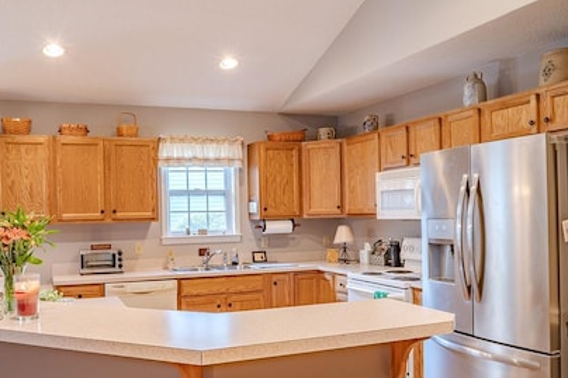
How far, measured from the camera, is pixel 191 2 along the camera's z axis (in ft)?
12.3

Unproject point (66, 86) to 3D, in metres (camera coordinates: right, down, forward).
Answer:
(-1.96, -0.92, 4.50)

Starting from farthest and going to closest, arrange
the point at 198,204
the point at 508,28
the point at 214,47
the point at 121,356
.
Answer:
the point at 198,204
the point at 214,47
the point at 508,28
the point at 121,356

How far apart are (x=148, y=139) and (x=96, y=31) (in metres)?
1.22

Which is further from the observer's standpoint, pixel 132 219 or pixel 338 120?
pixel 338 120

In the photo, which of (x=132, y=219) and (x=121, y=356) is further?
(x=132, y=219)

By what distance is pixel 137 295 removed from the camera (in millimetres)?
4414

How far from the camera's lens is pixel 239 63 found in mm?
4596

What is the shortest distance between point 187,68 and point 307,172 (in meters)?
1.63

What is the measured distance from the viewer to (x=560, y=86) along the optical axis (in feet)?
10.2

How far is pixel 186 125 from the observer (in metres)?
5.31

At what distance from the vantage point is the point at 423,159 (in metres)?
3.62

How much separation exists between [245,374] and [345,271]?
119 inches

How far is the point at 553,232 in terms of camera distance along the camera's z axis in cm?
277

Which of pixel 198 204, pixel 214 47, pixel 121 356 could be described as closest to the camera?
pixel 121 356

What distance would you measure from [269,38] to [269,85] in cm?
75

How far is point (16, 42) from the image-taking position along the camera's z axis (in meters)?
3.77

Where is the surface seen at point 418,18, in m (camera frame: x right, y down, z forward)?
(0.89, -1.14, 3.64)

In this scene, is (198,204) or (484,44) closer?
(484,44)

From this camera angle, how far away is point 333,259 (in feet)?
18.1

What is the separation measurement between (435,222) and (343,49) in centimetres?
177

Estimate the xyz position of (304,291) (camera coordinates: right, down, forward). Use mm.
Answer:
(192, 1013, 5026)

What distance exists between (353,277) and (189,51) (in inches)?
92.8
